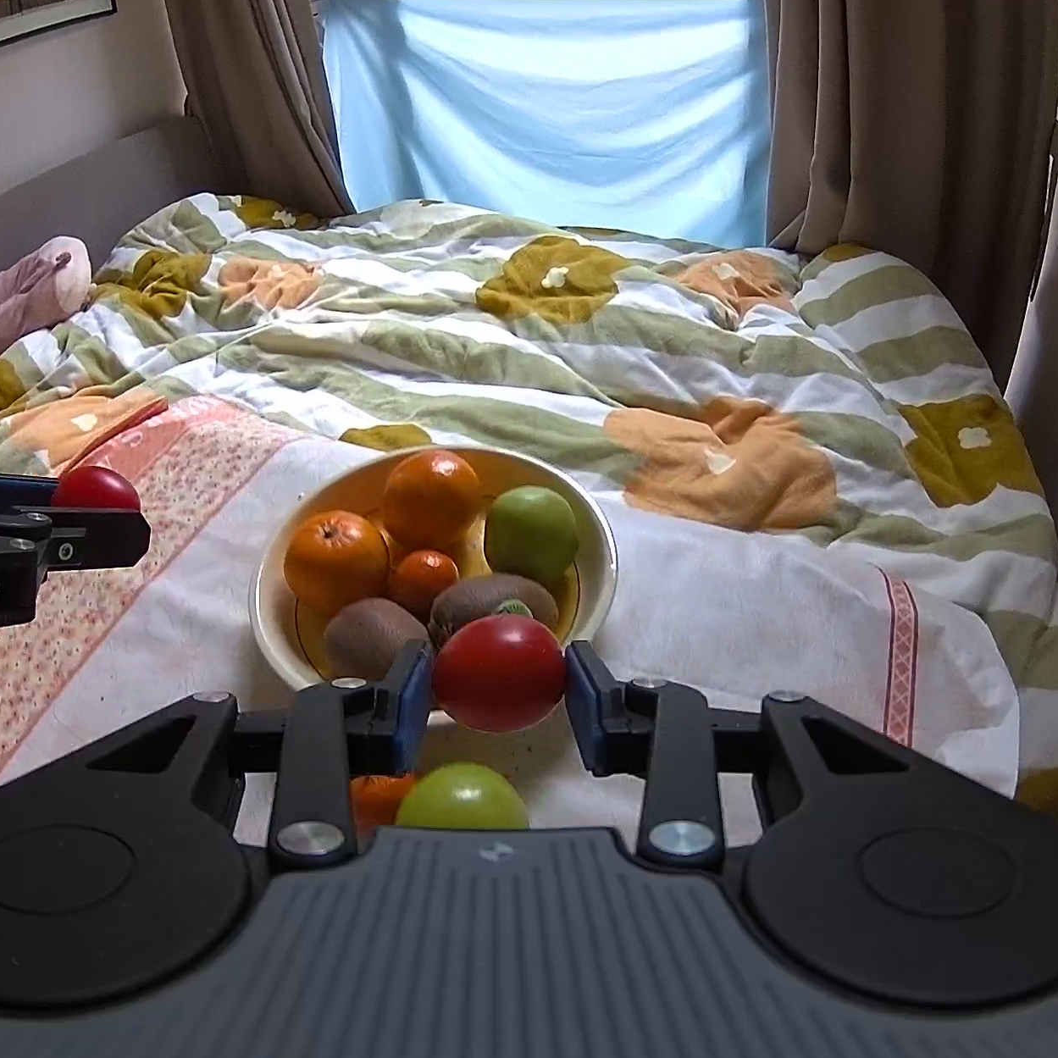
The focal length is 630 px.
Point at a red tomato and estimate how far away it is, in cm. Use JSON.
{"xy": [501, 671], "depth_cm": 13.2}
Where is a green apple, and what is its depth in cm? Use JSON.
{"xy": [529, 525], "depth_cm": 32.6}
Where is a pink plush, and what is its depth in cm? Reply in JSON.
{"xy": [44, 288], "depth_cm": 95.1}
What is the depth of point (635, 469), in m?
0.681
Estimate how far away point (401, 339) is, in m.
0.929
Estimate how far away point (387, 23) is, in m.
1.272
